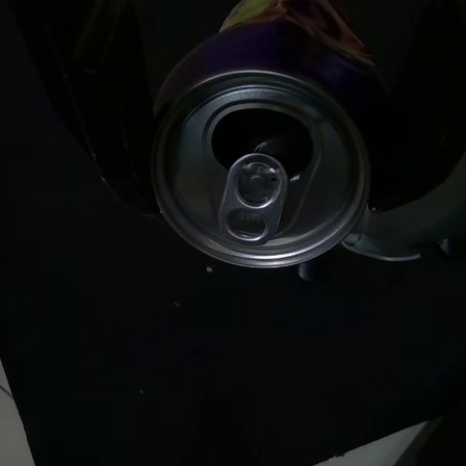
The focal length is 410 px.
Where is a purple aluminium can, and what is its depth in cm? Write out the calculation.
Pixel: (267, 111)
Edge pixels: (159, 126), (376, 138)
Apparent size = √((376 - 159)² + (138 - 126)²) = 217 px
True size ≈ 4.3 cm
Depth = focal length × true size / apparent size = 410 × 4.3 / 217 = 8.1 cm
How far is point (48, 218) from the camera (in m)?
0.625
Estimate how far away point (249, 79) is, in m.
0.075
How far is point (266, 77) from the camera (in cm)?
7.4
